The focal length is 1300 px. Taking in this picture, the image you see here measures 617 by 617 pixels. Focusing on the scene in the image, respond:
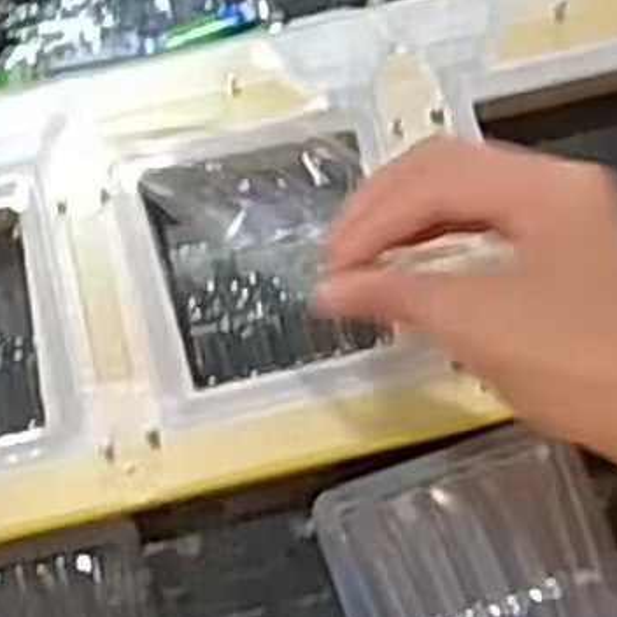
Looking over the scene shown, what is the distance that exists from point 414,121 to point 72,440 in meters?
0.180

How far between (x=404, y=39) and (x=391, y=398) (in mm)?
144

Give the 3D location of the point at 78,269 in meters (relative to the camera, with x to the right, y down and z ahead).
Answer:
(-0.089, -0.015, 0.500)

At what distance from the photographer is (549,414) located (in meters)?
0.393

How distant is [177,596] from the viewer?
519 mm

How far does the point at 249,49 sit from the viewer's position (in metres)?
0.515

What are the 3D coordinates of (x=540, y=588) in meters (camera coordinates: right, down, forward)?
(0.088, 0.105, 0.508)

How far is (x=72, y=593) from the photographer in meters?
0.510

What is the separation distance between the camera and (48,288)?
50.0 cm

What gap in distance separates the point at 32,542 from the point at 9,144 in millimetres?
152

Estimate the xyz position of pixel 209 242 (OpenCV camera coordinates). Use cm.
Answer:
(-3.9, -2.6, 50.7)

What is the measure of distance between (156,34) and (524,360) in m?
0.249

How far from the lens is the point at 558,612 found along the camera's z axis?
50.7cm

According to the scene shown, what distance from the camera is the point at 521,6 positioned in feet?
1.713

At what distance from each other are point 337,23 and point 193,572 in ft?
0.741

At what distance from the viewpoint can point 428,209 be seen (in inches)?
15.57

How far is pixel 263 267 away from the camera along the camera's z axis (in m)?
0.508

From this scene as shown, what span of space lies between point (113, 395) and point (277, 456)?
0.066 metres
